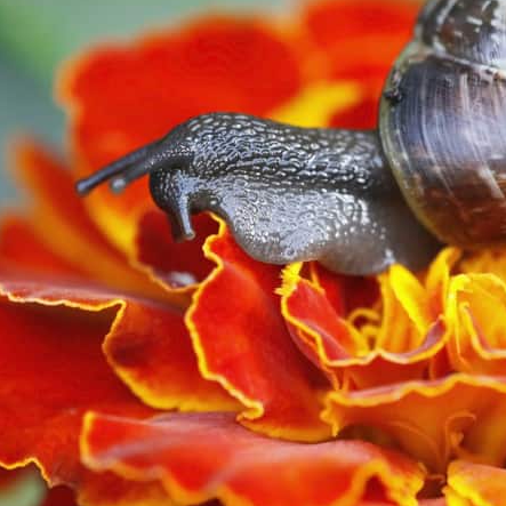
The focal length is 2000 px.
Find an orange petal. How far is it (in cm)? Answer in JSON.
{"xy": [247, 466], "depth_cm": 10.7}
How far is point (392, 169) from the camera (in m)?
0.123
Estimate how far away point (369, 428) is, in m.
0.117
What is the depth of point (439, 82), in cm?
12.1
